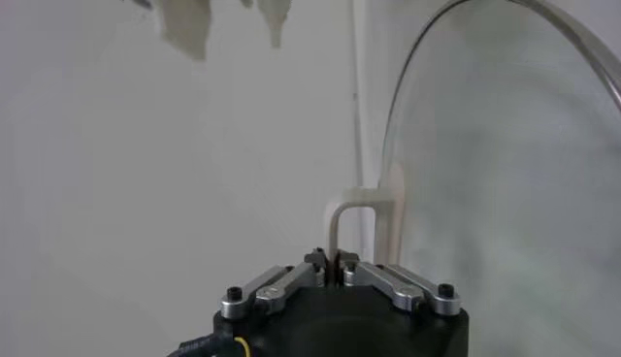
Prompt: Guess how far point column 528, row 163 is from the lens.
Response: 170 mm.

Prompt: need distance point column 528, row 163 to point column 321, row 198
Response: 380 mm.

Prompt: what depth is point column 276, row 299 at
Response: 155 mm.

Prompt: how far point column 276, row 299 from point column 105, row 313
Response: 511 mm.

Prompt: How far away from the viewer does point column 105, row 313 sit?
Response: 517 mm.

